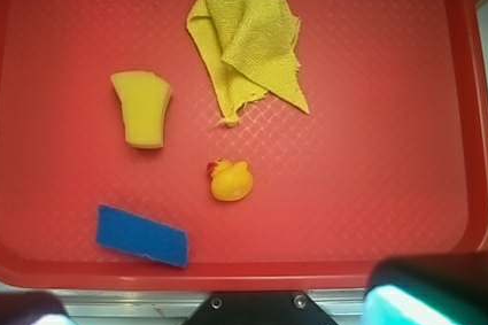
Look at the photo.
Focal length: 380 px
How far should the jaws open to grab the yellow duck at (230, 180)? Answer in a sentence.

In reality, the yellow duck at (230, 180) is 0.032 m wide.

What depth does the camera see the yellow sponge at (142, 109) at? Answer in a sentence.

The distance from the camera to the yellow sponge at (142, 109) is 0.283 m.

What is the distance between the yellow sponge at (142, 109) and the red tray at (450, 109), measured point to point? Answer in a sentence.

The distance separating the yellow sponge at (142, 109) and the red tray at (450, 109) is roughly 0.249 m.

